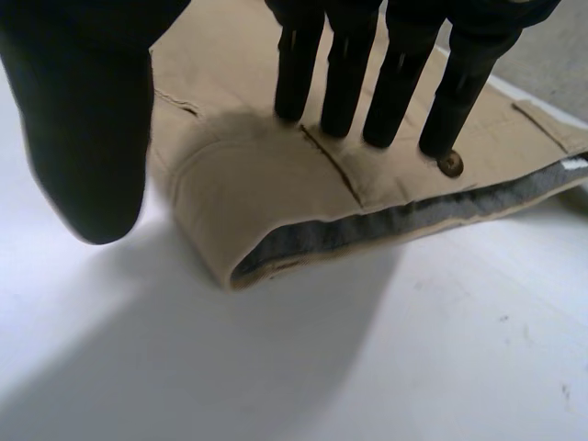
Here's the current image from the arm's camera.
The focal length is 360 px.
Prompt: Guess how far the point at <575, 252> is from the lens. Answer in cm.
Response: 23.0 cm.

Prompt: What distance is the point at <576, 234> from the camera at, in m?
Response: 0.245 m.

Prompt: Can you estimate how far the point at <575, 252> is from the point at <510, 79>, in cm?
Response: 48.5 cm.

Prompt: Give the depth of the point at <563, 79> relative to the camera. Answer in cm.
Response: 56.5 cm.

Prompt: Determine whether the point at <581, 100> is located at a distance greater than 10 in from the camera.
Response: Yes.

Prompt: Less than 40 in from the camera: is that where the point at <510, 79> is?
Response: Yes.

